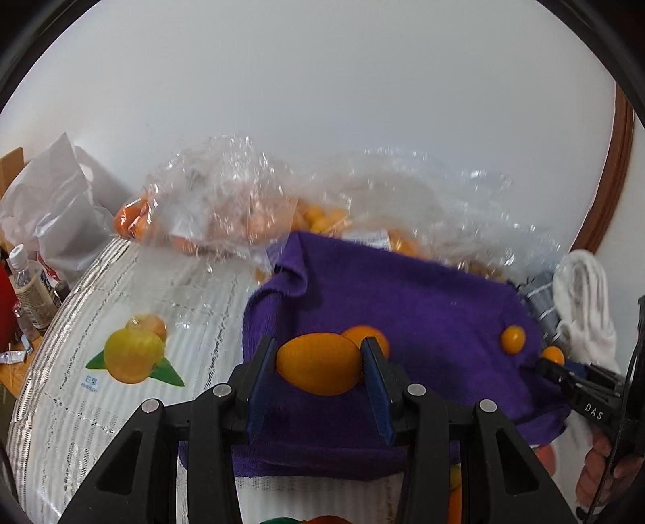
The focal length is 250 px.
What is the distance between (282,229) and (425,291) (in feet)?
0.582

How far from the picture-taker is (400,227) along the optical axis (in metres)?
0.293

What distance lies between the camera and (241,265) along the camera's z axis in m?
0.245

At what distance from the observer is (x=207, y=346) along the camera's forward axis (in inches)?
6.76

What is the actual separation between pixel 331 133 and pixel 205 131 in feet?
0.590

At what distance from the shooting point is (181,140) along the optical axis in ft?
0.936

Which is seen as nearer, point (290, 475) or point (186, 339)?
point (290, 475)

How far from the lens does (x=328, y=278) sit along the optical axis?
0.254 metres

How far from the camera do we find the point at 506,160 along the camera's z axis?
0.973 feet

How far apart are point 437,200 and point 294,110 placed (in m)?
0.232

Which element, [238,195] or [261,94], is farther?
[261,94]

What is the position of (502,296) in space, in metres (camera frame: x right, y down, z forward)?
(0.256, 0.023, 0.276)

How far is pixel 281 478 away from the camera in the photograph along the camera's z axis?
0.372 ft

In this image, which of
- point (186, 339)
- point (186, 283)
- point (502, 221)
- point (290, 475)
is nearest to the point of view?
point (290, 475)

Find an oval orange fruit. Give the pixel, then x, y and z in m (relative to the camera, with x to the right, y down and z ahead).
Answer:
[318,368], at (0.000, 0.038, 0.103)

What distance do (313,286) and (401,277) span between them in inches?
4.10

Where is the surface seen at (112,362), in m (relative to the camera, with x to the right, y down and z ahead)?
(-0.156, 0.063, 0.131)

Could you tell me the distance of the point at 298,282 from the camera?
195 mm
